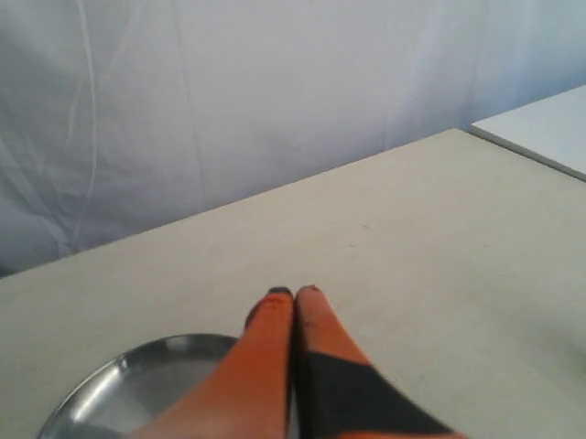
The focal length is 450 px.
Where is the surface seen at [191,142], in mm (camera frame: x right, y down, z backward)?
(-190, -109, -864)

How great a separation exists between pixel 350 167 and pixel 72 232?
0.547 meters

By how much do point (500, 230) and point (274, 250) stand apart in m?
0.374

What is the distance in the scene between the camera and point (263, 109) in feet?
3.015

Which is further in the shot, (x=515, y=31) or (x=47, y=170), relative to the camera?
(x=515, y=31)

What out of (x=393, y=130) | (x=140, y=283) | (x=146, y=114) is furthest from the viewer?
(x=393, y=130)

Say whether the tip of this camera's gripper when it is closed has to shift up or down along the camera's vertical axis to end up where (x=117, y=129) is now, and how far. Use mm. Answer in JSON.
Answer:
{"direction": "up", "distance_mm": 152}

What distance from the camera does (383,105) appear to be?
3.609 feet

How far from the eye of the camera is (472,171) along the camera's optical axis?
3.029ft

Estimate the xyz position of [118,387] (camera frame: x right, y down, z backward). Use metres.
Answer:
(-0.186, 0.203, -0.492)

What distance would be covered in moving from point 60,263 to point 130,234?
20.1 cm

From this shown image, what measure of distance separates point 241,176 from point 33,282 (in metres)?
0.441

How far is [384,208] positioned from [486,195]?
0.652ft

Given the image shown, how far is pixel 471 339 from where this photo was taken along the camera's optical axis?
21.73 inches

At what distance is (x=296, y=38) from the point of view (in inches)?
34.97

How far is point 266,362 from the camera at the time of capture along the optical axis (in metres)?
0.080

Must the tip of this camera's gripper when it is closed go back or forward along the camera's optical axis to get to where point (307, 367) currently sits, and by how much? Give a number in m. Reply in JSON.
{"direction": "back", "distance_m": 0.035}

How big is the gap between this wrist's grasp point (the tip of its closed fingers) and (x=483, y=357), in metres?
0.492

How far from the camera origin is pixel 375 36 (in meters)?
0.991

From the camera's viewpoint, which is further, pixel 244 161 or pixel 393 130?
pixel 393 130

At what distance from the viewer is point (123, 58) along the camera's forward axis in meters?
0.734

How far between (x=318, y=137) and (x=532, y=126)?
20.32 inches

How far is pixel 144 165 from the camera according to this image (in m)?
0.832

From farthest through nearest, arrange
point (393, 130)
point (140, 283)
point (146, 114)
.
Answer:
point (393, 130)
point (146, 114)
point (140, 283)

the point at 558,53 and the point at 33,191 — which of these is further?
the point at 558,53

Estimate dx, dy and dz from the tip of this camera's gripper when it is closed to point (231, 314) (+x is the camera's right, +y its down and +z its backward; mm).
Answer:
(-80, 119, -473)

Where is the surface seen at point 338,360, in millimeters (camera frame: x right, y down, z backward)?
(9, 29, -81)
